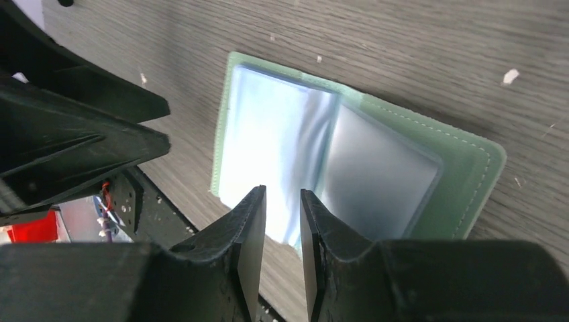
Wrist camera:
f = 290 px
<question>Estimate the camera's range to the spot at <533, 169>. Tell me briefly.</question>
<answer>The spot at <533, 169> is at a depth of 10.1 centimeters.</answer>
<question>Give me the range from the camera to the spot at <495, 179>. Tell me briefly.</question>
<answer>The depth of the spot at <495, 179> is 10.9 centimeters.</answer>
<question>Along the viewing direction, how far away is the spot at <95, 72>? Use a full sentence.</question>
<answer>The photo places the spot at <95, 72> at a depth of 19.4 centimeters.</answer>
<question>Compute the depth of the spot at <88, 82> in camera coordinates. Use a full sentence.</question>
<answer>The z-distance from the camera to the spot at <88, 82> is 19.6 centimeters.</answer>
